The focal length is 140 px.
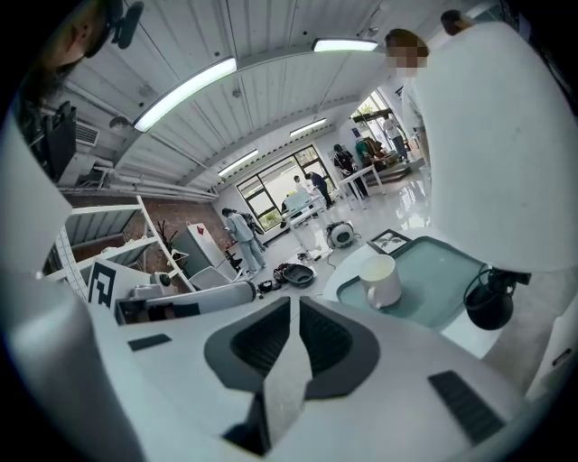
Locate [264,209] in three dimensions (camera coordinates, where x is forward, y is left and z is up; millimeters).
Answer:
(4550, 957, 709)

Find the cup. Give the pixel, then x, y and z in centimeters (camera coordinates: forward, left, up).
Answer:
(380, 281), at (22.8, -16.9, -9.9)

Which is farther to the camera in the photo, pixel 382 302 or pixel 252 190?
pixel 252 190

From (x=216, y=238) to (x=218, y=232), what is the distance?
1.172 feet

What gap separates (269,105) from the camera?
7.110 feet

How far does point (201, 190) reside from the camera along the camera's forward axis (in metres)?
3.506

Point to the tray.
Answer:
(442, 270)

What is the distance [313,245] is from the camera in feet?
8.507

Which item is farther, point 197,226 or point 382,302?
point 197,226

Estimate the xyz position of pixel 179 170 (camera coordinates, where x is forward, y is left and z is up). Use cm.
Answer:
(239.9, 252.4, 135.6)

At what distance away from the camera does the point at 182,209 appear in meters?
2.818

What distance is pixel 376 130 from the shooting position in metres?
4.283

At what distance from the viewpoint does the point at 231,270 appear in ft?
8.048

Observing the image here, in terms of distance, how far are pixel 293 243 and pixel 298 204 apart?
1284 mm

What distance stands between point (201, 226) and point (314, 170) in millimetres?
3975

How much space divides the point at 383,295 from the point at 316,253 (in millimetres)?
2030

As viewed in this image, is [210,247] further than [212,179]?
No

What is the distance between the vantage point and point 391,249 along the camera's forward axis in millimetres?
392

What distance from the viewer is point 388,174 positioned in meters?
3.471
